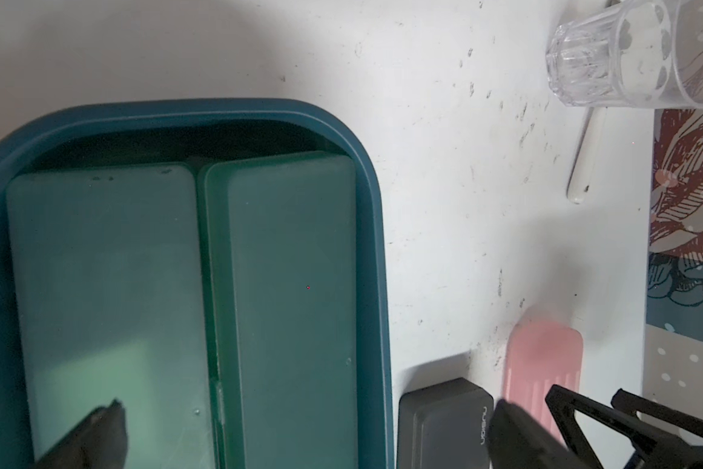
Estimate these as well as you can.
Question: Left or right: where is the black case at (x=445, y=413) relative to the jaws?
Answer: Right

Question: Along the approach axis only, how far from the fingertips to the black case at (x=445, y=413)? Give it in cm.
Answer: About 12.4 cm

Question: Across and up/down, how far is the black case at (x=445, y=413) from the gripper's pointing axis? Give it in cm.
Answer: 9.5 cm right, then 16.6 cm down

